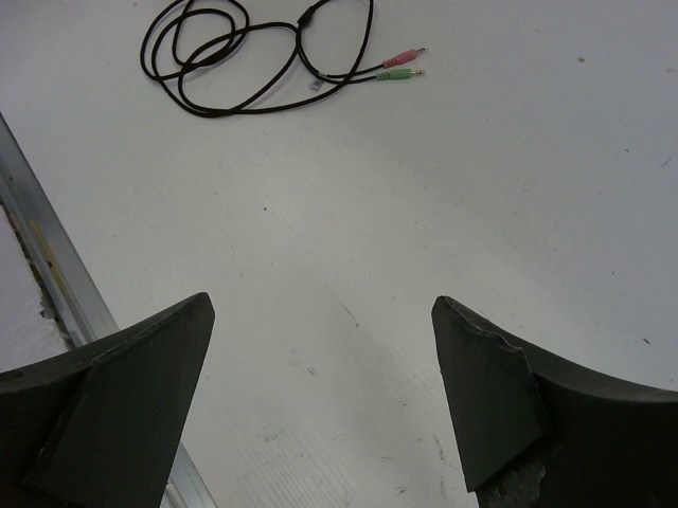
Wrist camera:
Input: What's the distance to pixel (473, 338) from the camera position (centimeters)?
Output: 11.1
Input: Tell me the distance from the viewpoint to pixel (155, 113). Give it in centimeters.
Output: 44.5
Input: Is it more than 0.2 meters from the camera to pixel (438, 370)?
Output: Yep.
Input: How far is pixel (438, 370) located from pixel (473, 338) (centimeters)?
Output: 19.9
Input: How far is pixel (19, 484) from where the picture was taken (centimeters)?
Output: 6.4
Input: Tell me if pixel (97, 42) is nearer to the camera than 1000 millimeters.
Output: Yep.
